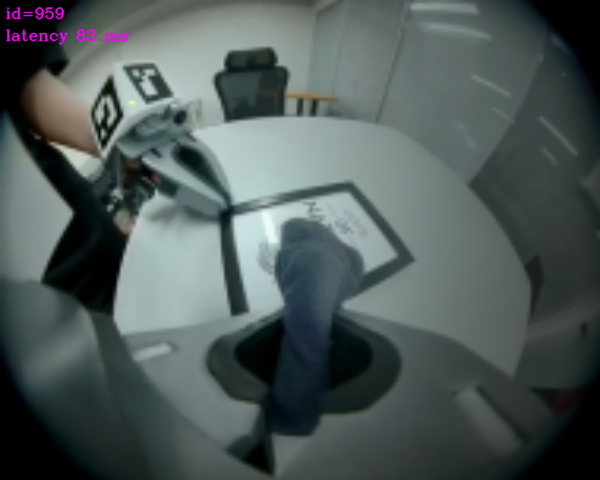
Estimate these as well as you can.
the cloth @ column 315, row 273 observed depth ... 72 mm
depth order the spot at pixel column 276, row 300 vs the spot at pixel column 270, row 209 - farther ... the spot at pixel column 270, row 209
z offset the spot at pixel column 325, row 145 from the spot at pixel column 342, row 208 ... 123 mm
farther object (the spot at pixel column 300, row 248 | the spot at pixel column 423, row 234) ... the spot at pixel column 423, row 234
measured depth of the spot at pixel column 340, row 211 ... 191 mm
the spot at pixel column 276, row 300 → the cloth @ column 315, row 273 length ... 73 mm
